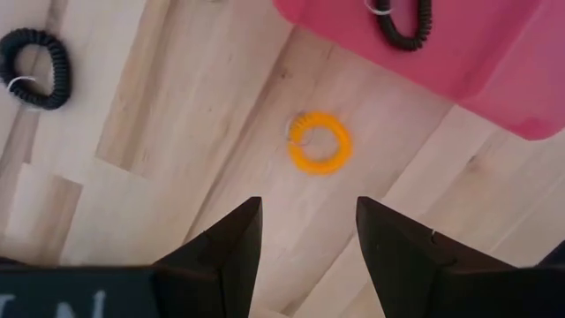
Does nudging the black keychain at [36, 68] on its right side, as the camera sees it, move it closer or farther, relative to the orange spring keychain at [321, 144]? farther
If the orange spring keychain at [321, 144] tows the black keychain at [36, 68] behind it, which way is the pair heading in the image, right or left? right
